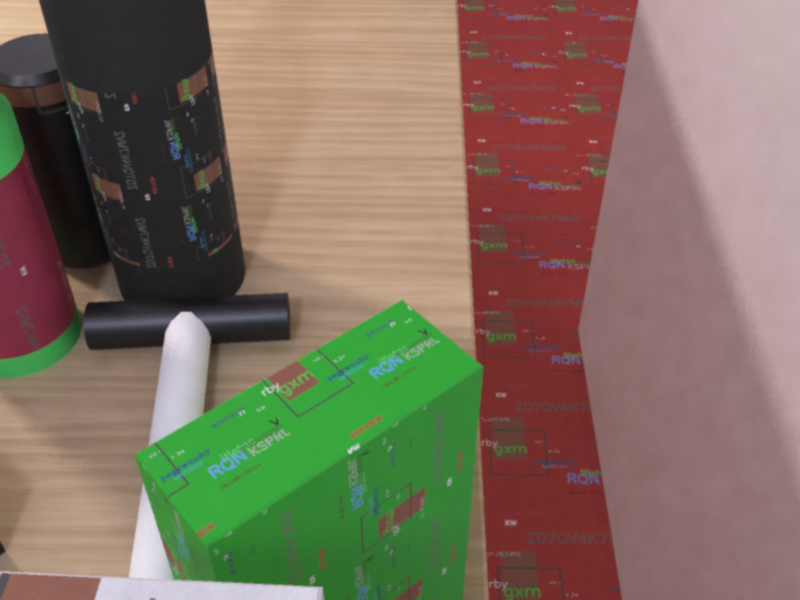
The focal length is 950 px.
Which has more distance from the camera: the hammer at (180,369) or the surface at (217,435)? the hammer at (180,369)
Find the depth of the surface at (552,194). No need to be exact. 173 cm
How far away from the viewer does the surface at (419,468) sit? No need to be exact. 31 cm
